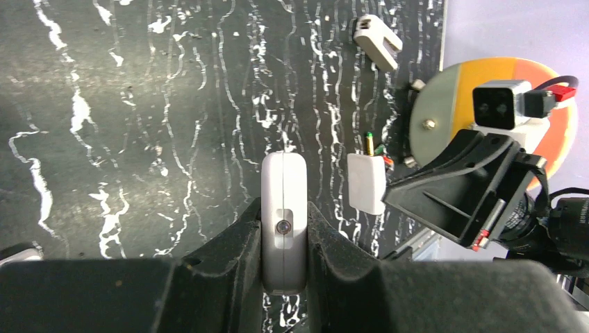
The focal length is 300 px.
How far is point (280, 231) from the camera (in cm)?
10.9
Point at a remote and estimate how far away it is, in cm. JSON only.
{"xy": [283, 201], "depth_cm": 11.0}
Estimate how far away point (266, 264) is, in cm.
10.9
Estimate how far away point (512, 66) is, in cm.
46.8
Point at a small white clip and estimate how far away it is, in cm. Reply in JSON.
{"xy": [377, 41], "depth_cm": 45.4}
